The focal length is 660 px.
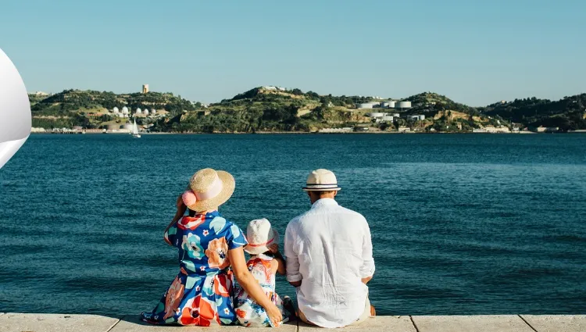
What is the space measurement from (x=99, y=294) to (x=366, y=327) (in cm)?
966

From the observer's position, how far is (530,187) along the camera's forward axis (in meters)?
40.1

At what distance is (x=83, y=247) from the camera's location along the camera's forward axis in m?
18.9

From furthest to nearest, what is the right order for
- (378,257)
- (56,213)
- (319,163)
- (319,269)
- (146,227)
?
(319,163) → (56,213) → (146,227) → (378,257) → (319,269)

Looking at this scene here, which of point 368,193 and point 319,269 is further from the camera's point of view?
point 368,193

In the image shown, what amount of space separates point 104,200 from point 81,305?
2022 cm

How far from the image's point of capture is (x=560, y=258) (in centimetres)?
1745

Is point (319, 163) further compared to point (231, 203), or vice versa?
point (319, 163)

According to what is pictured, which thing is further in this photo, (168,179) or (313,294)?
(168,179)

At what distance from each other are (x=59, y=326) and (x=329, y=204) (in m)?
2.42

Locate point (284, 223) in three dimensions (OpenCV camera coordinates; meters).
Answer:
(-0.33, 2.12, 24.11)

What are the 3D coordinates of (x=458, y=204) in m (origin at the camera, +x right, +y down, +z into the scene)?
(7.69, 1.78, 30.52)

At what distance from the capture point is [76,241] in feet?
65.6

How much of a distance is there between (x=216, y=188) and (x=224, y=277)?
2.55ft

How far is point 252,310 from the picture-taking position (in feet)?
17.7

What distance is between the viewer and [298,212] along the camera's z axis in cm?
2702

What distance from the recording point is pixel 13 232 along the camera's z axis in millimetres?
22141

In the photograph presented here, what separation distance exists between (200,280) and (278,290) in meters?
8.63

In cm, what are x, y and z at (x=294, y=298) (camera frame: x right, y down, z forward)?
(4, 264, 1312)

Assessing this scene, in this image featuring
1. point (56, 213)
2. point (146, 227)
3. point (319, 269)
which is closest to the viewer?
point (319, 269)

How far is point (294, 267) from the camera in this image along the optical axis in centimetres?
543

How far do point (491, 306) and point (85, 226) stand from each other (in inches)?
603

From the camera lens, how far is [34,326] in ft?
17.5
